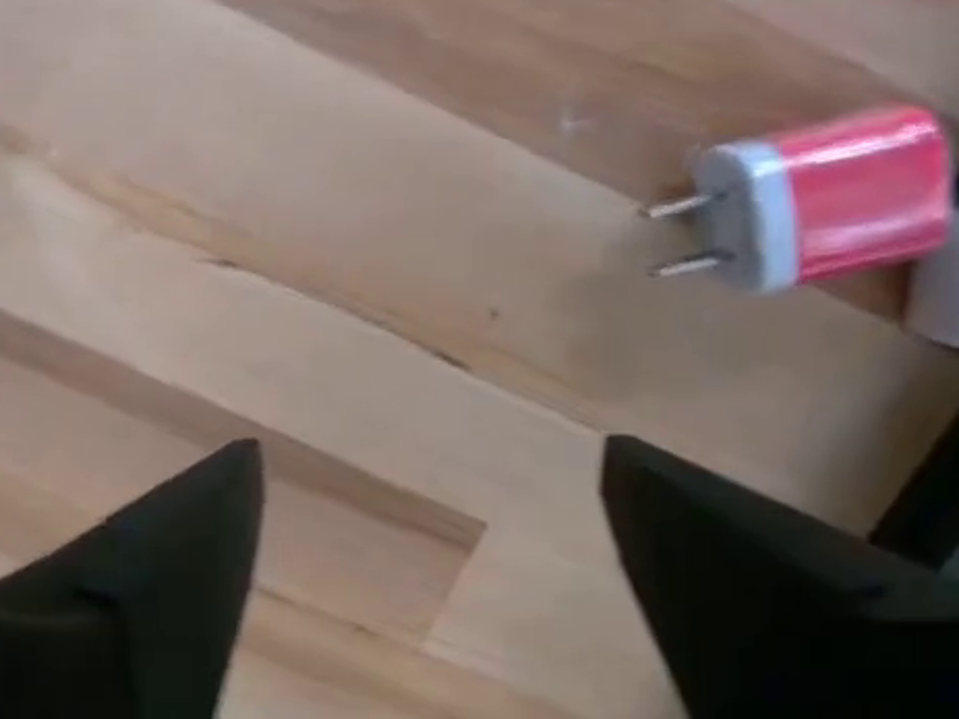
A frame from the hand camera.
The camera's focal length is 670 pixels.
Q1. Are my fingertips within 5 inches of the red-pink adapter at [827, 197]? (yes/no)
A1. Yes.

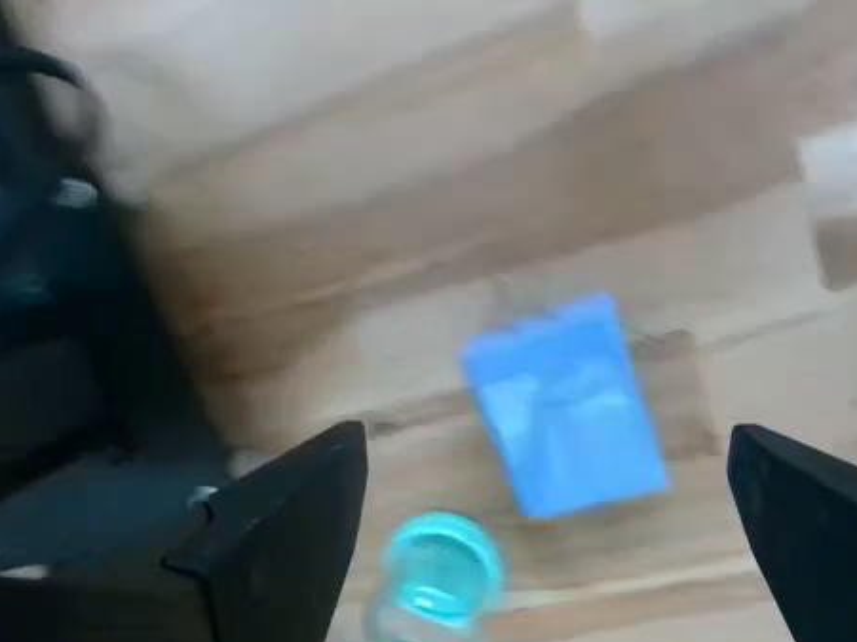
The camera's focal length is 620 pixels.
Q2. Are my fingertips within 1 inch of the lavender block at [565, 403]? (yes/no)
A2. No.

